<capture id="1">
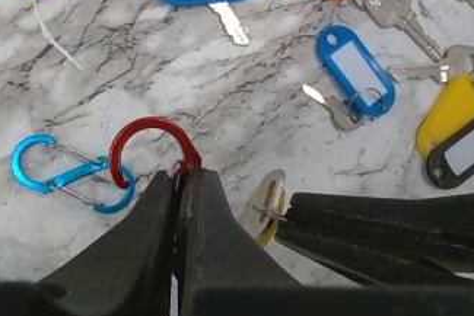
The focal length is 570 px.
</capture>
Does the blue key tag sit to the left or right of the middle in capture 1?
Right
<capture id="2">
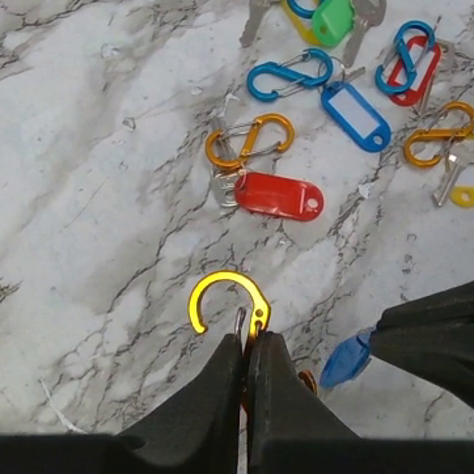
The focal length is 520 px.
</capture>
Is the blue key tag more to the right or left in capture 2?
Right
